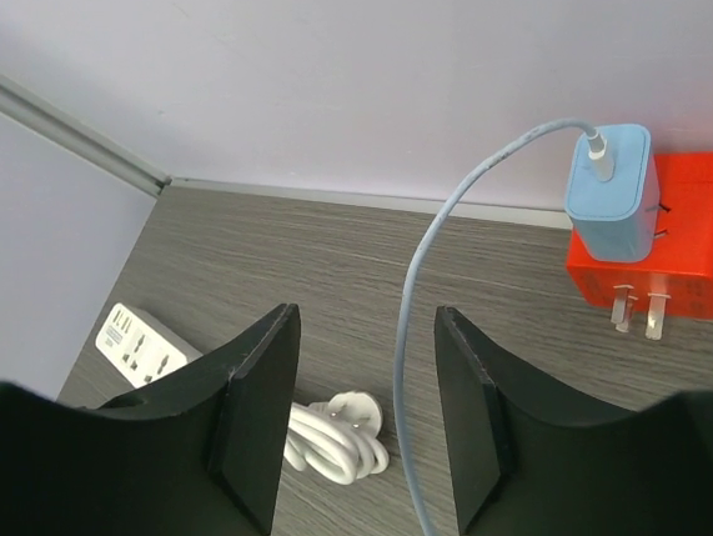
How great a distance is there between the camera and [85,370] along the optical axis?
1.776ft

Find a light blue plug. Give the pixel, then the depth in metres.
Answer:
[609, 193], 0.176 metres

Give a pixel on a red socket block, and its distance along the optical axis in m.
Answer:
(684, 236), 0.193 m

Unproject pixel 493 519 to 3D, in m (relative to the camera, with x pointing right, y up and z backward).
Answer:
(0.022, -0.040, -0.077)

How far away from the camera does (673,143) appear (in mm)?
210

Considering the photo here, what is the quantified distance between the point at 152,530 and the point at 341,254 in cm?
32.7

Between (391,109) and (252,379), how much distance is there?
214 mm

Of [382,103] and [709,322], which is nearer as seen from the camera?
[709,322]

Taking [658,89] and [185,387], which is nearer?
[185,387]

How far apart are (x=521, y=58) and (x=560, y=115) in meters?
0.04

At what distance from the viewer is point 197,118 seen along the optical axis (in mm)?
401

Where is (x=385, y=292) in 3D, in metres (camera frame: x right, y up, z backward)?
(0.020, -0.018, -0.347)

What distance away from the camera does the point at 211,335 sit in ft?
1.44

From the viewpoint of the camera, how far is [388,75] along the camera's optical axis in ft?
0.81

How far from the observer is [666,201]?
0.20 meters

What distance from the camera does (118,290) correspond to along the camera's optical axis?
1.866 ft

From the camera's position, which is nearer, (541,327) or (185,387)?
(185,387)

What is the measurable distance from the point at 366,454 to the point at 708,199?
20.7cm

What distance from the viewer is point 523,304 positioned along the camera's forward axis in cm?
28.5
